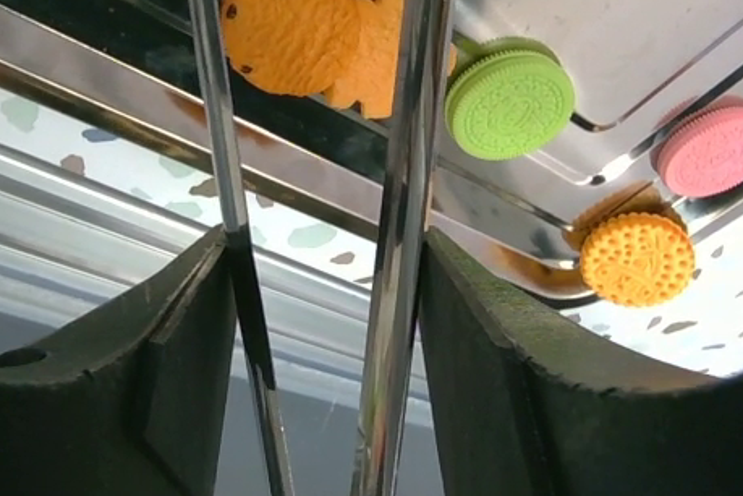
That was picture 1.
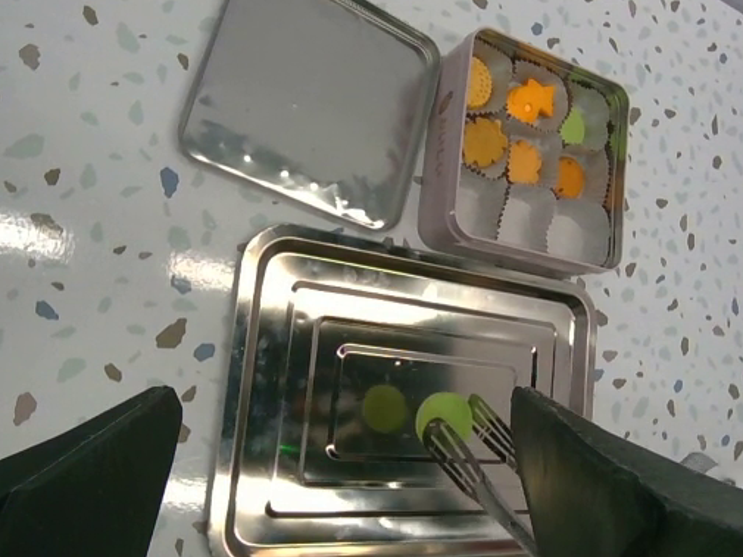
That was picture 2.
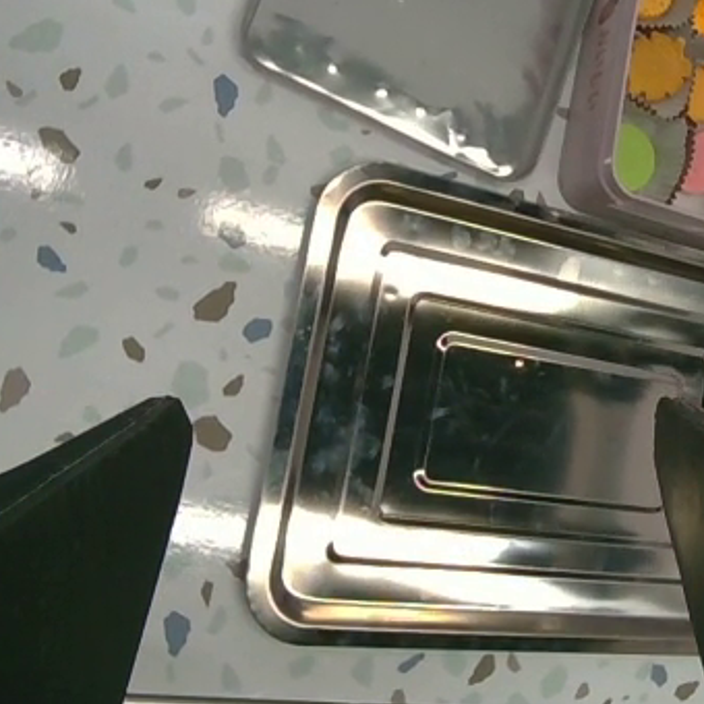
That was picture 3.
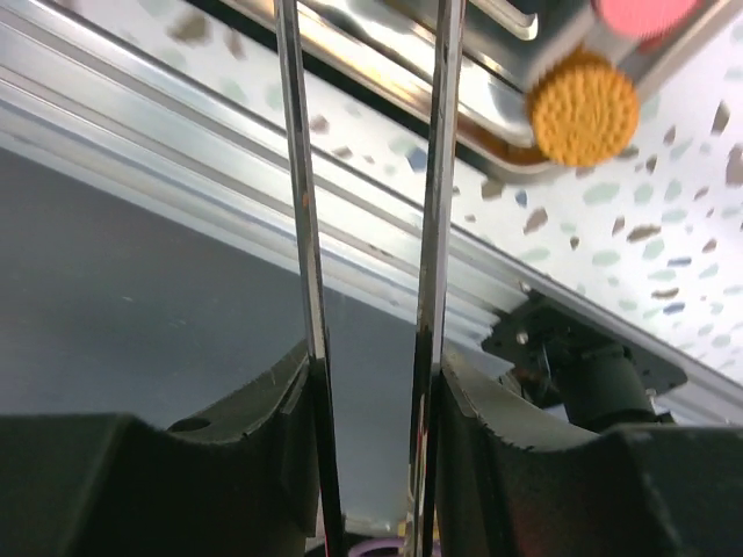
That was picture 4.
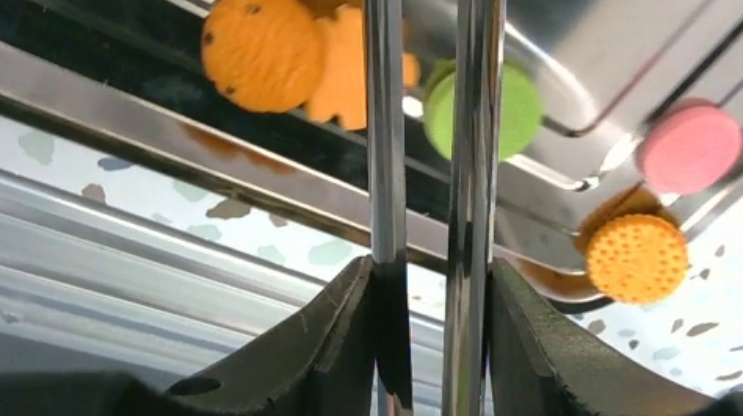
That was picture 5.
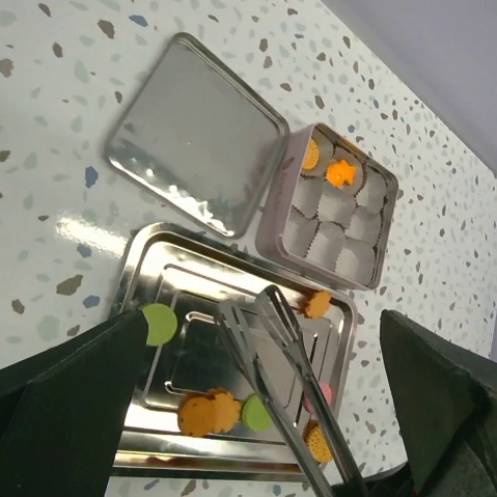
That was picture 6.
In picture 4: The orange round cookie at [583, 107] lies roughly 159 millimeters from the fingertips.
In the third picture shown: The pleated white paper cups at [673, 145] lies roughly 397 millimeters from the fingertips.
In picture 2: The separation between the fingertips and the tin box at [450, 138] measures 360 millimeters.
